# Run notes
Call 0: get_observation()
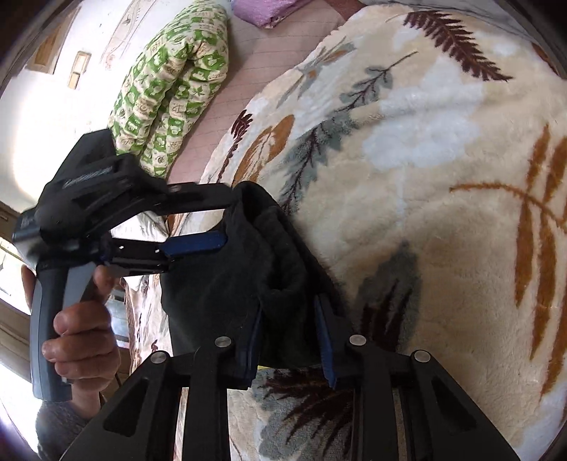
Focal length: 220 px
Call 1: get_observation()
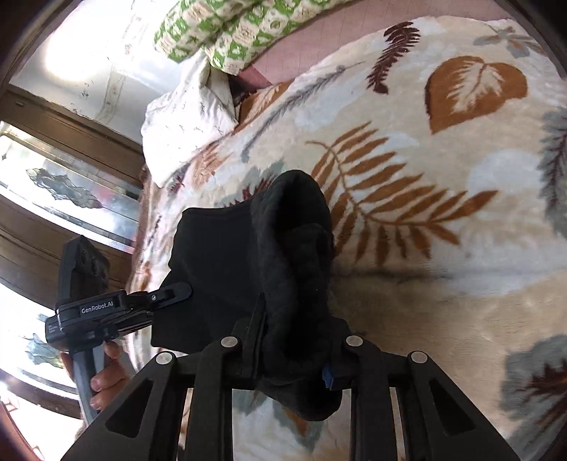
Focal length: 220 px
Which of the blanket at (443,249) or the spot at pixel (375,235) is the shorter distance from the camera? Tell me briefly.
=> It looks like the blanket at (443,249) is nearer.
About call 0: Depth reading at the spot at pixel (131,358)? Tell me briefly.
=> The spot at pixel (131,358) sits about 67.6 centimetres away.
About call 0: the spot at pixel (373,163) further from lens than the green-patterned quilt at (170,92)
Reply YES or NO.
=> NO.
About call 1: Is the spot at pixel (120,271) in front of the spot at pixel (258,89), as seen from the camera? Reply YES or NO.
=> NO.
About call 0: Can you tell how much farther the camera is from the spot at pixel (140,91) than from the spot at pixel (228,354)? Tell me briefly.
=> Around 17.1 centimetres, I think.
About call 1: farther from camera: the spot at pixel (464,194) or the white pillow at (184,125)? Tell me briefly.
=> That's the white pillow at (184,125).
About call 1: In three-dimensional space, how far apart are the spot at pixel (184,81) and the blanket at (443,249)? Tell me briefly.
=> They're about 64.6 centimetres apart.
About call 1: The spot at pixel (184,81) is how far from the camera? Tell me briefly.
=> Depth: 40.7 centimetres.
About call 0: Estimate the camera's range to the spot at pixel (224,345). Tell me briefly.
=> Roughly 7.6 centimetres from the viewpoint.
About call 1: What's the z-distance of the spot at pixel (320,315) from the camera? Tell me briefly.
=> Its depth is about 8.3 centimetres.
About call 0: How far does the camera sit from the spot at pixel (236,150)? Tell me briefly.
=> The depth is 36.4 centimetres.
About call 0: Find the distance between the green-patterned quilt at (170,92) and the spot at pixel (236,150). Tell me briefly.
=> Around 19.8 centimetres, point to point.
